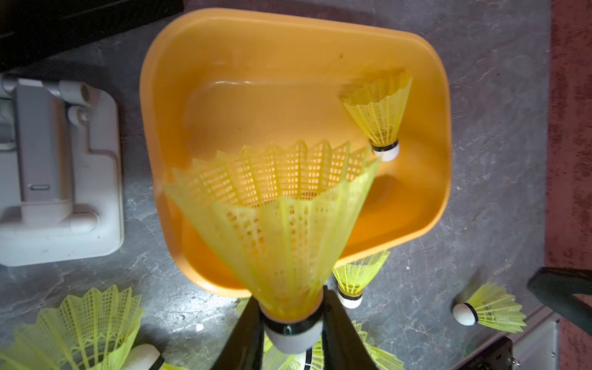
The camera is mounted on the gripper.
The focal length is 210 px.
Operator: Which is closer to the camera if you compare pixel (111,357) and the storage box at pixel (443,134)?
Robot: pixel (111,357)
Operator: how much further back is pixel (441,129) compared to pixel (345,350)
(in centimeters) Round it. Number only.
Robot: 14
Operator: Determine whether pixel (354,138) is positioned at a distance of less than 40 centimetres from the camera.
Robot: yes
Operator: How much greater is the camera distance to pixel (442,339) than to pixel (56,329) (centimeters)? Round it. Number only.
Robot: 18
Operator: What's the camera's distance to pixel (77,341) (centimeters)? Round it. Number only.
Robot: 15
